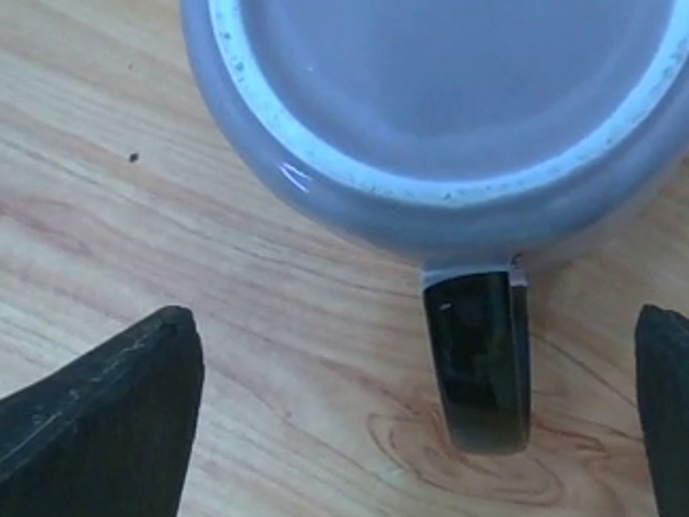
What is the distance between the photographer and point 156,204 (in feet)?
0.734

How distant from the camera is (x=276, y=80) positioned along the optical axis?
13.4cm

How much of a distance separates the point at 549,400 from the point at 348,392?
4.6 centimetres

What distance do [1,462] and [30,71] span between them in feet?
0.536

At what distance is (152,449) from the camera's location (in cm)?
12.7

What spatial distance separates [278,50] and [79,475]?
6.5 centimetres

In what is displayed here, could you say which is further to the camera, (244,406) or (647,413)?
(244,406)

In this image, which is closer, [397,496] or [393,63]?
[393,63]

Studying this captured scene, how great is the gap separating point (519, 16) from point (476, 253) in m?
0.036

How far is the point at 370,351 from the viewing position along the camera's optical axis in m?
0.213

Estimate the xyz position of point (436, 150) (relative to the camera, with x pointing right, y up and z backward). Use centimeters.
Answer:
(1.4, 1.6, -13.2)

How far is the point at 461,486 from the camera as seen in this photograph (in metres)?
0.208

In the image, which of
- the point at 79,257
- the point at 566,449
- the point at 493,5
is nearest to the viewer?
the point at 493,5

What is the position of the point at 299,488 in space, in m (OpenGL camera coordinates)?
(-0.010, -0.053, -0.216)

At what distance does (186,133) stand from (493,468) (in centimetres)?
10.6

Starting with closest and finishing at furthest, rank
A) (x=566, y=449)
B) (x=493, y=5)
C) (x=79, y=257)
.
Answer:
(x=493, y=5) → (x=566, y=449) → (x=79, y=257)

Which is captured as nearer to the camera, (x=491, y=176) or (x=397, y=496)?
(x=491, y=176)

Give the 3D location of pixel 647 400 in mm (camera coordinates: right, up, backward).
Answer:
(46, -21, -136)

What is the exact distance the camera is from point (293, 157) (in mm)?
134

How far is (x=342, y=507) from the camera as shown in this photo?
214mm

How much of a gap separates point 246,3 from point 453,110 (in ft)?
0.112

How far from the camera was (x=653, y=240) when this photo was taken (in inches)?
7.87

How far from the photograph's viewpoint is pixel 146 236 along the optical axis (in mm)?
224
